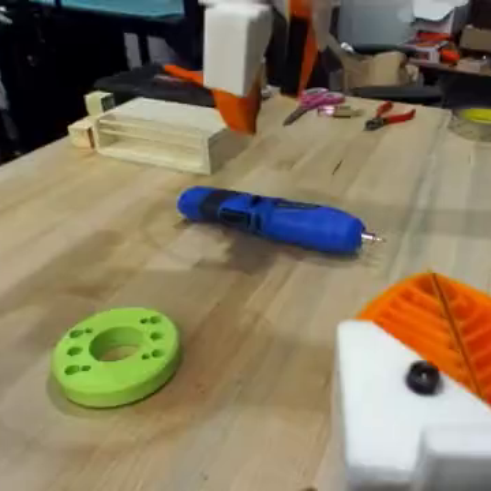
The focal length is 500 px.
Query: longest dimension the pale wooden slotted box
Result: 210 millimetres.
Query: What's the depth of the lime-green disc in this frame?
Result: 377 millimetres.
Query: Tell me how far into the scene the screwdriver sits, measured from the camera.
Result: 485 millimetres.
